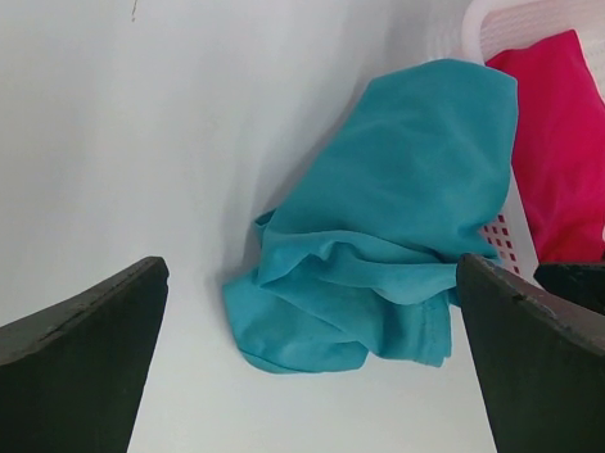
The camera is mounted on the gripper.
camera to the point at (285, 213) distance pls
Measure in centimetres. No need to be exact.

34 cm or so.

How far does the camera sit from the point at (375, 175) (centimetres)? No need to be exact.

33 cm or so.

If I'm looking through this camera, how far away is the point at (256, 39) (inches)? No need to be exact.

Estimated at 15 in.

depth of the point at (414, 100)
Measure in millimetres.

Its depth is about 341 mm.

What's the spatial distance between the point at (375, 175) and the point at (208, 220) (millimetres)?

About 122 mm, straight-line.

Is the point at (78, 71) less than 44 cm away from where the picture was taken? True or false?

True

